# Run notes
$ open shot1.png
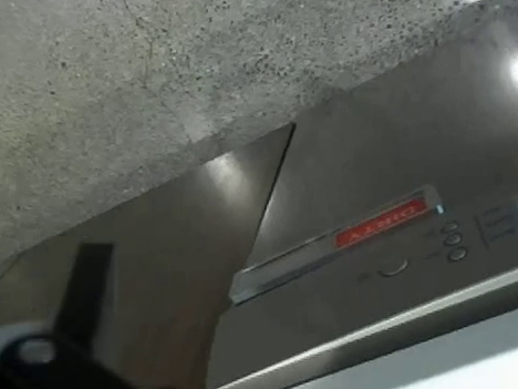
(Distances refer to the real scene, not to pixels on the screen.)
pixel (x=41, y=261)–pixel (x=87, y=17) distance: 0.40 m
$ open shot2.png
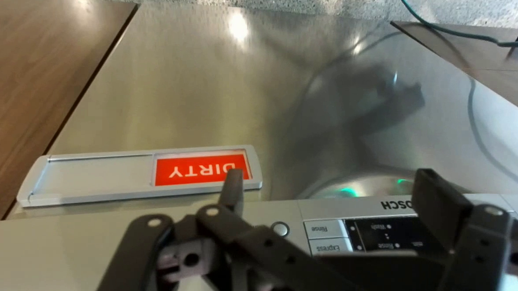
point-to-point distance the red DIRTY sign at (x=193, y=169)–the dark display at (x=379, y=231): 0.15 m
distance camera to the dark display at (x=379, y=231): 0.23 m
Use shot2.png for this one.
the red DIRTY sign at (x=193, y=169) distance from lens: 0.27 m
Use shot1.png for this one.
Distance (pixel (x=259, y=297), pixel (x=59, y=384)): 0.52 m
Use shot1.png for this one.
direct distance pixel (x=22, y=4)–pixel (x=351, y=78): 0.54 m
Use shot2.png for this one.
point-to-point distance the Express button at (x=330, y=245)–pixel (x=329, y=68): 0.35 m
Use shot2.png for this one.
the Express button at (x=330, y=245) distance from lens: 0.22 m
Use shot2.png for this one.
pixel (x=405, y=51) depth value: 0.63 m
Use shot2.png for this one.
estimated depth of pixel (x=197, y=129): 0.33 m
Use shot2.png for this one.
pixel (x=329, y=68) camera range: 0.51 m
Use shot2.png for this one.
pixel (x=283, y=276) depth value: 0.08 m
